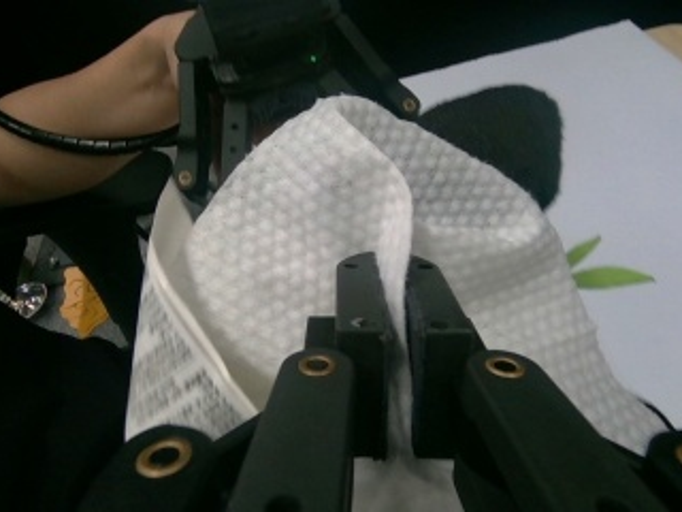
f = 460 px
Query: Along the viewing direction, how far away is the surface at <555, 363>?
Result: From the viewpoint of this photo, the surface at <555, 363> is 12.3 cm away.
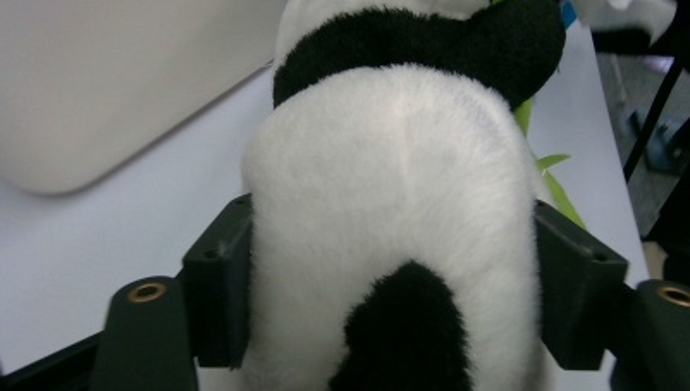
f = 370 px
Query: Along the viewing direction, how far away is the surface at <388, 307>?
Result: From the viewpoint of this photo, the surface at <388, 307> is 7.7 cm away.
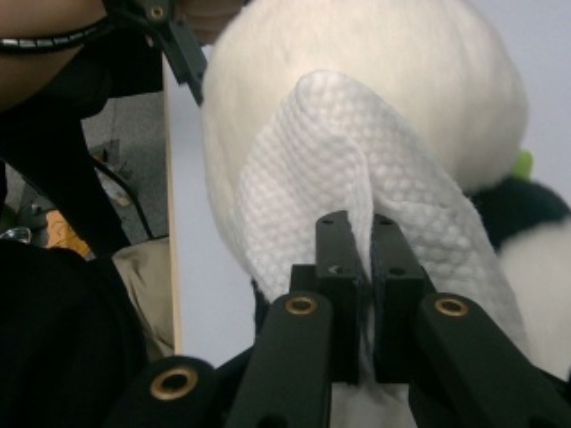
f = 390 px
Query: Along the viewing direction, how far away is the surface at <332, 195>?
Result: From the viewpoint of this photo, the surface at <332, 195> is 11.8 cm away.
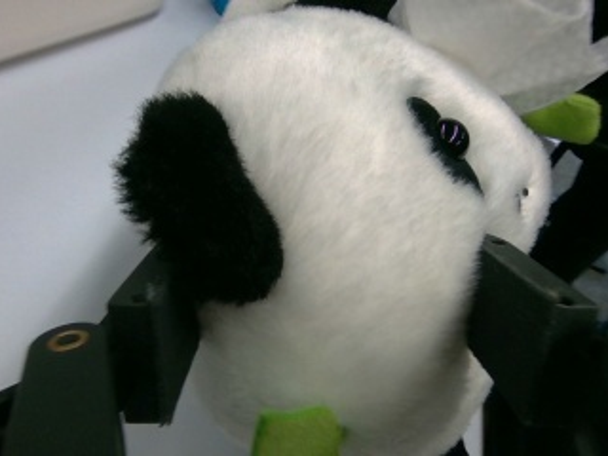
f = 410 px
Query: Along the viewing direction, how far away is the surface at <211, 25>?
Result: From the viewpoint of this photo, the surface at <211, 25> is 33.9 cm away.
